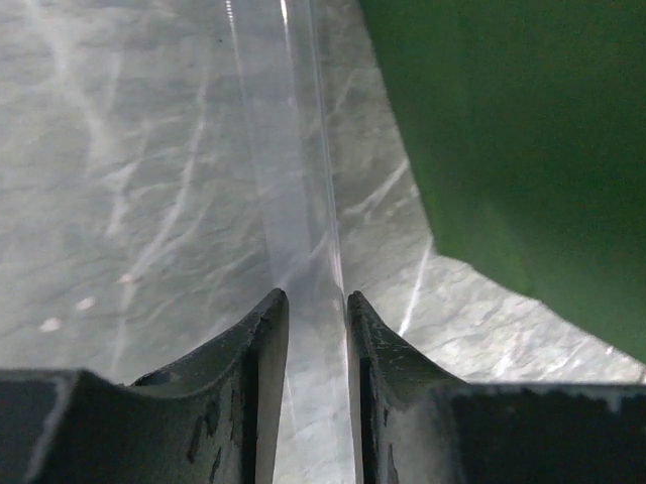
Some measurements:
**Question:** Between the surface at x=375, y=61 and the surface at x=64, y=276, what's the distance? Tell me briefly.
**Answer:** 0.118 m or so.

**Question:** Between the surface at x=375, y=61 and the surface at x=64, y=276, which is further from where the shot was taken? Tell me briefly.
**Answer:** The surface at x=375, y=61 is farther.

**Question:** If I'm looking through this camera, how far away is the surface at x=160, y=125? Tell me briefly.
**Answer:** Approximately 0.128 m.

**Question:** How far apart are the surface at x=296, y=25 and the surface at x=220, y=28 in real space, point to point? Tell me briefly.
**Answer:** My estimate is 0.024 m.

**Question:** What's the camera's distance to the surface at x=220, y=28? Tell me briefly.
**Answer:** 0.128 m from the camera.

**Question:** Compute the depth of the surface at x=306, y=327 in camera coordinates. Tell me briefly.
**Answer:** Around 0.163 m.

